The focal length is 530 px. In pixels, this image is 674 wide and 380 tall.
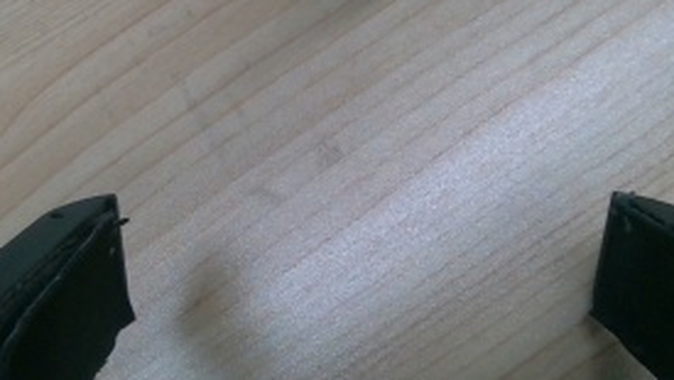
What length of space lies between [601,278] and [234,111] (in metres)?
0.084

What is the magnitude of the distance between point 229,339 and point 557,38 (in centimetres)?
9.8

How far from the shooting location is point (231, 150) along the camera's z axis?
4.82 inches

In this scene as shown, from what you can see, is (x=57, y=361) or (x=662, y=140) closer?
(x=57, y=361)

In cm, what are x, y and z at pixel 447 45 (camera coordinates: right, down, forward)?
(2.5, -3.3, 12.4)

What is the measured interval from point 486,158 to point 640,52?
0.041 metres

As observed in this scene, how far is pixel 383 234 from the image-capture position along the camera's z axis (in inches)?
4.48

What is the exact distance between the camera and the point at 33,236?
71 mm

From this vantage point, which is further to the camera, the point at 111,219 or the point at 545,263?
the point at 545,263

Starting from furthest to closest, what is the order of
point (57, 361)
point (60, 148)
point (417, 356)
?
1. point (60, 148)
2. point (417, 356)
3. point (57, 361)

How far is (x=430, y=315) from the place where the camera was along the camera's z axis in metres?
0.109

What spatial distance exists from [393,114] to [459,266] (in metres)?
0.036

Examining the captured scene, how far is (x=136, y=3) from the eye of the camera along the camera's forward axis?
0.449 ft

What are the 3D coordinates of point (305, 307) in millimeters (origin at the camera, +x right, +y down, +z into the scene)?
(-7, 25, 111)

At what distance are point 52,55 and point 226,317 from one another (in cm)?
8.5

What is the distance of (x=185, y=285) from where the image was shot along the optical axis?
11.5 cm

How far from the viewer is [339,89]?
124mm

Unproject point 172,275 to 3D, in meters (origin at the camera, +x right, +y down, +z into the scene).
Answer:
(-0.037, 0.019, 0.116)

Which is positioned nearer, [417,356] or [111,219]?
[111,219]

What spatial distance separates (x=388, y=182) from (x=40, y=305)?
0.073m

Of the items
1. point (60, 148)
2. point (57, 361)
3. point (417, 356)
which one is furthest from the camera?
point (60, 148)

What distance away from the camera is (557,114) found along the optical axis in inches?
4.62

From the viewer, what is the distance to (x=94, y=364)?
79mm
